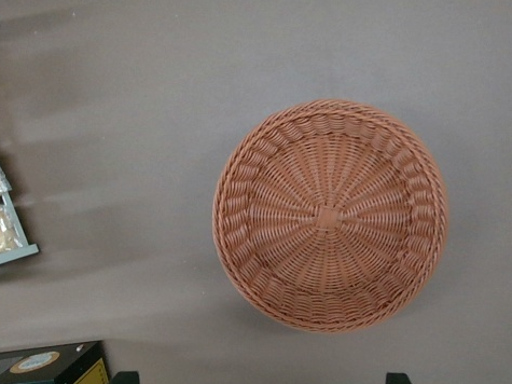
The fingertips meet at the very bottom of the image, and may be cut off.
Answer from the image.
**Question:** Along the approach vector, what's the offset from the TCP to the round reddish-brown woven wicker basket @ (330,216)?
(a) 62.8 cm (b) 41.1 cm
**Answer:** (b)

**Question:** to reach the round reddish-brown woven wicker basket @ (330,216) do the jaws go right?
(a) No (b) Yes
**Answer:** (b)

